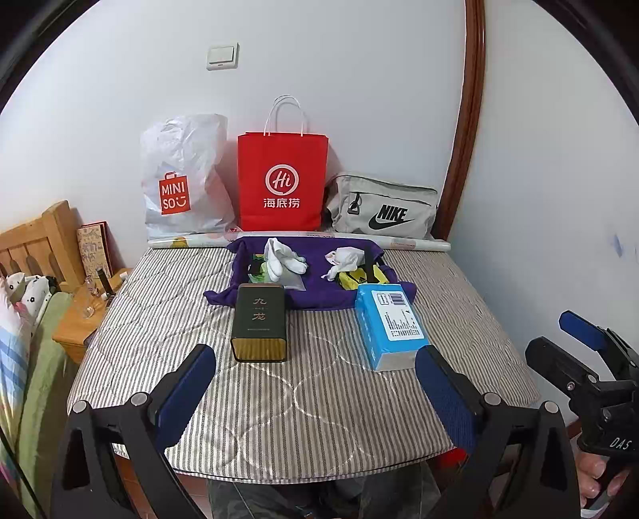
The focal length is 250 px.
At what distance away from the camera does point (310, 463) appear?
24.6 cm

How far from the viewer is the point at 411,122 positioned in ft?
2.097

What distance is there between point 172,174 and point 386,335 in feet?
1.890

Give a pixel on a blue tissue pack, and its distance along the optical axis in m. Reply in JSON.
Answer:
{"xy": [389, 325], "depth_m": 0.370}

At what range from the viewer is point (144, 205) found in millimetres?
522

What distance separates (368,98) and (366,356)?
700 mm

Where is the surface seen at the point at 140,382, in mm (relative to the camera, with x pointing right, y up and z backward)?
(-277, -166, -288)

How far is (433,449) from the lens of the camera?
10.26 inches

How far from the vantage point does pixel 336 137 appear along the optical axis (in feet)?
2.134

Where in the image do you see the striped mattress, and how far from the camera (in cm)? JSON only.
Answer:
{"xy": [280, 399], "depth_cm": 31.6}

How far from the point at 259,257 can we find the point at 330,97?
505 millimetres

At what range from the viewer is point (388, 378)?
359 millimetres

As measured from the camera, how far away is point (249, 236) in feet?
1.913

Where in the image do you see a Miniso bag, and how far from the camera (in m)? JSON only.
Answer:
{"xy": [184, 180], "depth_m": 0.491}

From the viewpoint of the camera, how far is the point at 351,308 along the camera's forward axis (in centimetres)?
48.2

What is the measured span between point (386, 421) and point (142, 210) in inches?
35.20

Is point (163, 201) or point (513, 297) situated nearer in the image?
point (163, 201)

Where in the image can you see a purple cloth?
[320,290]

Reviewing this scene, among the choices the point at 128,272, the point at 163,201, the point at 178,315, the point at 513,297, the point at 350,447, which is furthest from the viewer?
the point at 128,272

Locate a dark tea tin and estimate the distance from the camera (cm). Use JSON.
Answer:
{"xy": [260, 323], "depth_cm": 34.4}

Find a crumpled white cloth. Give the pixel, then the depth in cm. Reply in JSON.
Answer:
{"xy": [344, 260], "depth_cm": 52.4}

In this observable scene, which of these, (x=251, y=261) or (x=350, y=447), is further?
(x=251, y=261)

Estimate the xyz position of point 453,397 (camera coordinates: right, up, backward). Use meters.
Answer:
(0.051, -0.044, -0.072)
